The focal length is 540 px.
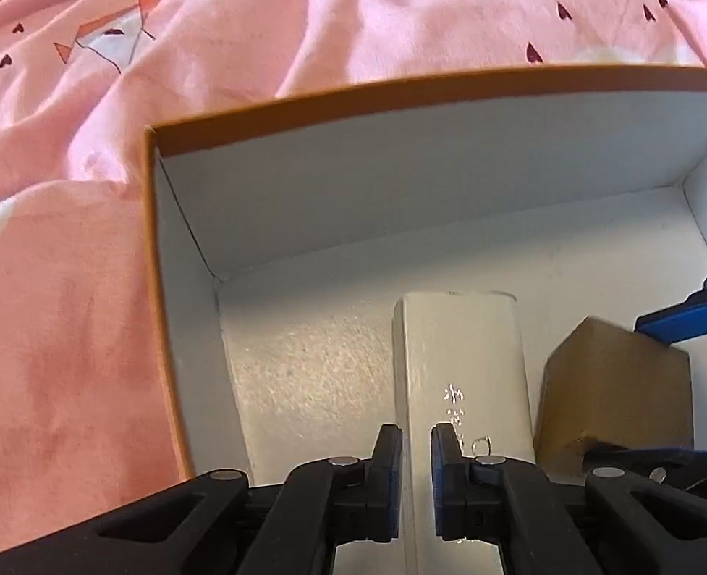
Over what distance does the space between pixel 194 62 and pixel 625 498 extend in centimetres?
29.0

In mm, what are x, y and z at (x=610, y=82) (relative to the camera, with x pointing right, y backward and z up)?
(104, -195, 87)

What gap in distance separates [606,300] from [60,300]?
0.874 feet

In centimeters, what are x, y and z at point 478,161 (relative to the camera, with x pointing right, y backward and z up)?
(5.4, -22.8, 5.6)

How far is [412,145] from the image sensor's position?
0.679 ft

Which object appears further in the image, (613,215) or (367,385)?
(613,215)

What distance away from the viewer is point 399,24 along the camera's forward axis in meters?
0.293

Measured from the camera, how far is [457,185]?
0.800 ft

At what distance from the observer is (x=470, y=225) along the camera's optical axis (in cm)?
28.0

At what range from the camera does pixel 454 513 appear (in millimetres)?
98

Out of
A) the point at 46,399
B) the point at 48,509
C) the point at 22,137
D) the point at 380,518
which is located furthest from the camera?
the point at 22,137

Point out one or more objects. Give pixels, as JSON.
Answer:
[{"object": "white glasses case", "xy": [459, 361]}]

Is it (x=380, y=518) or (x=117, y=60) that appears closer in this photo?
(x=380, y=518)

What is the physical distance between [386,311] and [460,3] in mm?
196

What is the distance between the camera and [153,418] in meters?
0.210

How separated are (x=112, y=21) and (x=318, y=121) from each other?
10.24 inches

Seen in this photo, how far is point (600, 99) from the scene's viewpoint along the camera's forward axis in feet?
0.671

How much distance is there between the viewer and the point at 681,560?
5.6cm
